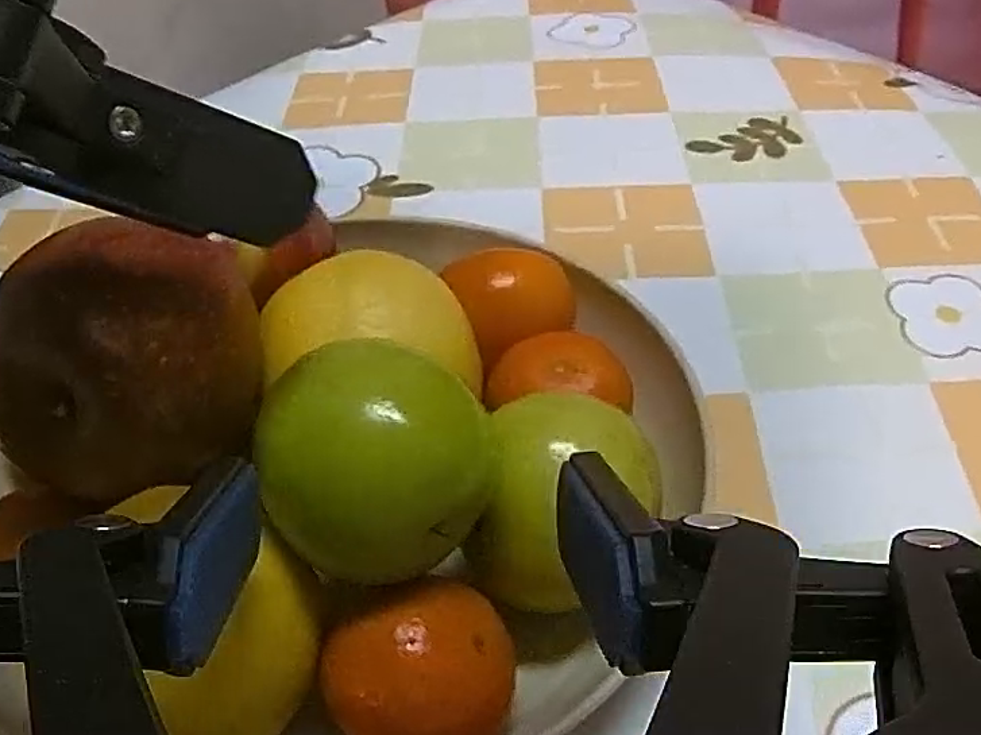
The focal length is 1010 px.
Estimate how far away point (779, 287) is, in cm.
30.2
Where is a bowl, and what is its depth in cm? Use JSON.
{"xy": [556, 664], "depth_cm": 19.8}
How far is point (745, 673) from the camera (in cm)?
6.9
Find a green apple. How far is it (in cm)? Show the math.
Position in the image: (369, 444)
Endpoints: (356, 339), (391, 581)
Span in the image = √((391 - 356)² + (581 - 339)²) = 245 px
Physical span ≈ 4.6 cm
Distance from the camera = focal length · physical span / span in the image = 1010 · 4.6 / 245 = 19.0 cm
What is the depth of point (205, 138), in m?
0.142
